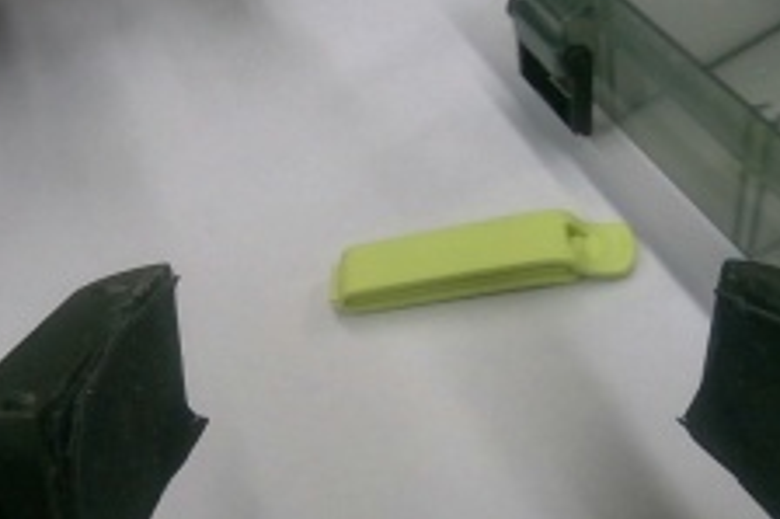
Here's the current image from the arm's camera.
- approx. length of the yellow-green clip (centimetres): 6.4
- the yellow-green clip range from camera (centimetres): 15.5
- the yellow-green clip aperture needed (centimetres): 1.4
